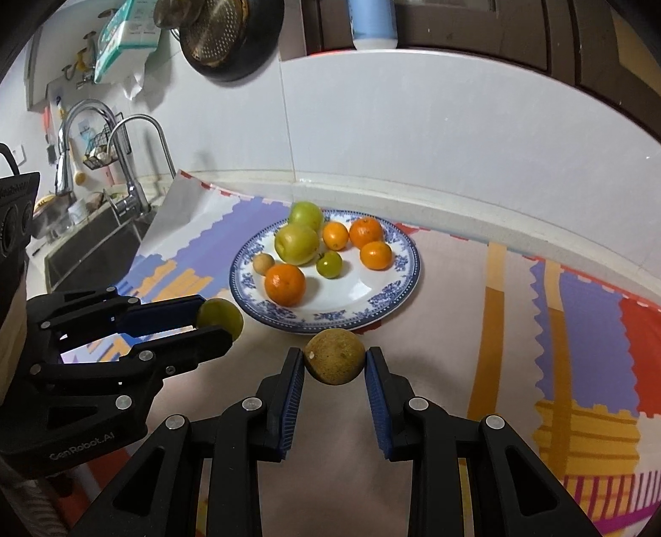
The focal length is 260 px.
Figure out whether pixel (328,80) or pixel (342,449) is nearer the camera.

Pixel (342,449).

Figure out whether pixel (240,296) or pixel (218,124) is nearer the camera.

Pixel (240,296).

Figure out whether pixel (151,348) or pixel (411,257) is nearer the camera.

Pixel (151,348).

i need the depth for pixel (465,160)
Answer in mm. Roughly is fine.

271 millimetres.

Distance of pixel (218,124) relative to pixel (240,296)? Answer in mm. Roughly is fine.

360 millimetres.

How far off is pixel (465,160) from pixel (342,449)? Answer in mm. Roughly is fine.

327 millimetres.

